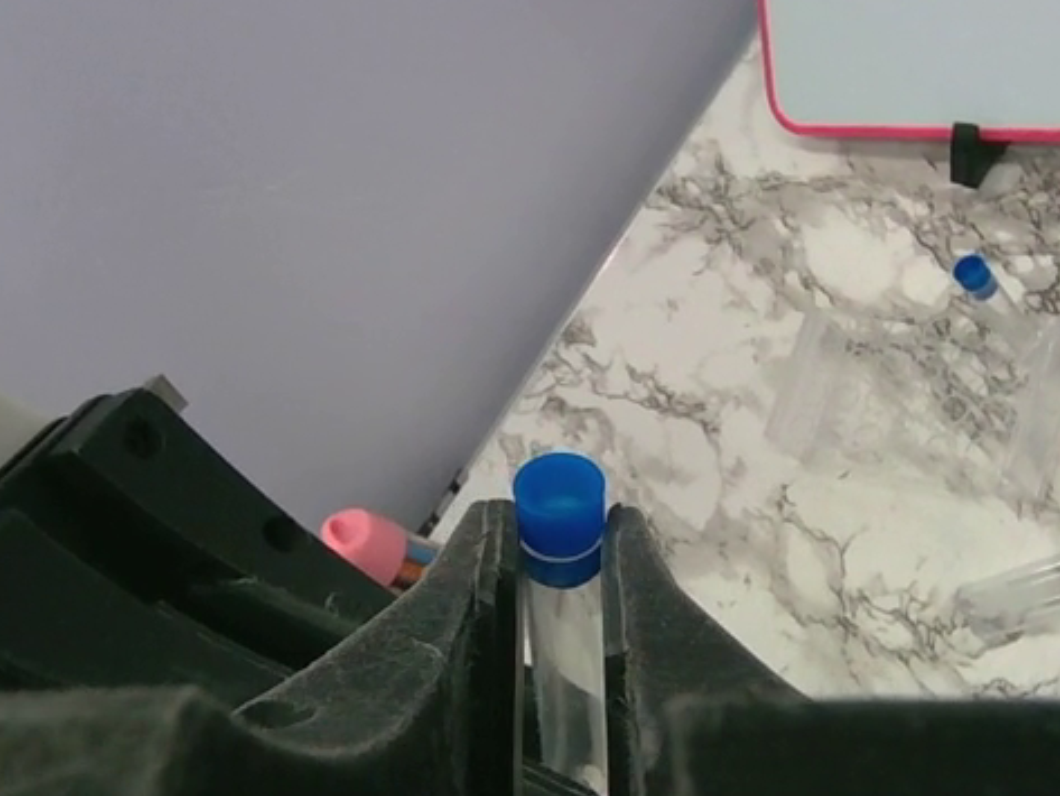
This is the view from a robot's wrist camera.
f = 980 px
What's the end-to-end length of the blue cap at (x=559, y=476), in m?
Approximately 0.018 m.

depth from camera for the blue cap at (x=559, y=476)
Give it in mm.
Approximately 135 mm.

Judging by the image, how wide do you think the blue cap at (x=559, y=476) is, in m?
Approximately 0.012 m.

